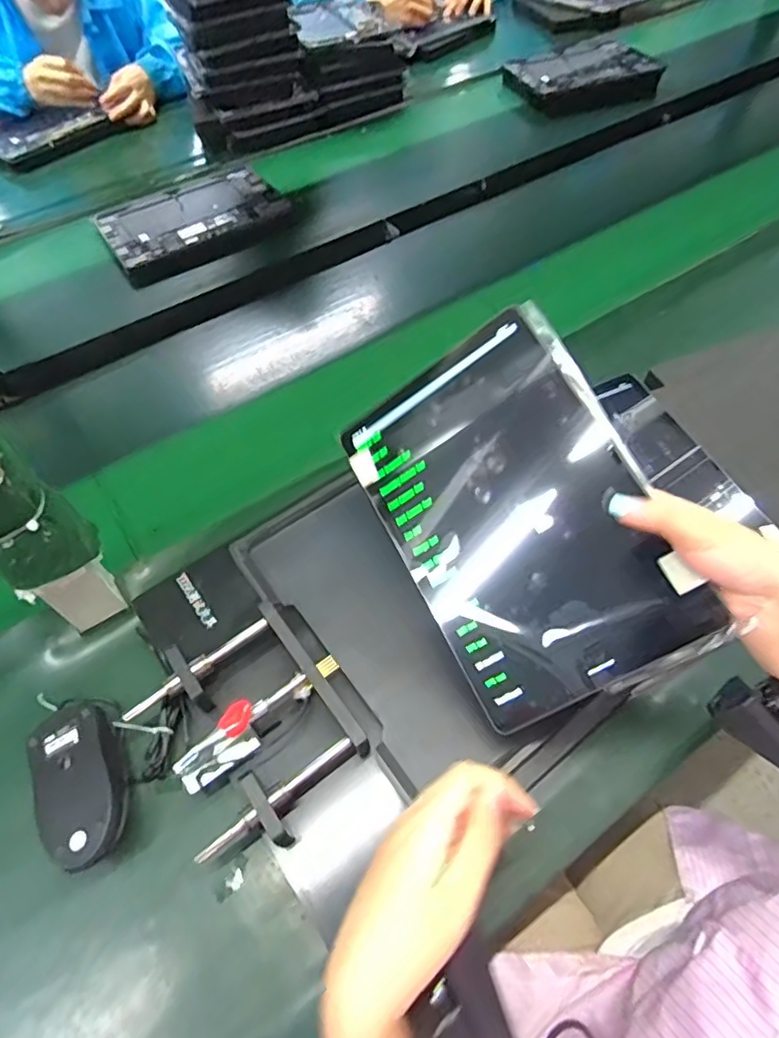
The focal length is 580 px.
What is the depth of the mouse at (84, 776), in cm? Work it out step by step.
Edges: (69, 702), (90, 867)
True size ~ 11.8 cm
Size in pixels = sqrt((90 - 69)**2 + (867 - 702)**2) = 166 px
Depth = focal length * true size / size in pixels = 580 * 11.8 / 166 = 41.2 cm
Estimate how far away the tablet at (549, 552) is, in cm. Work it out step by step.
Edges: (438, 361), (626, 681)
True size ~ 26.0 cm
Size in pixels = sqrt((626 - 438)**2 + (681 - 361)**2) = 371 px
Depth = focal length * true size / size in pixels = 580 * 26.0 / 371 = 40.6 cm
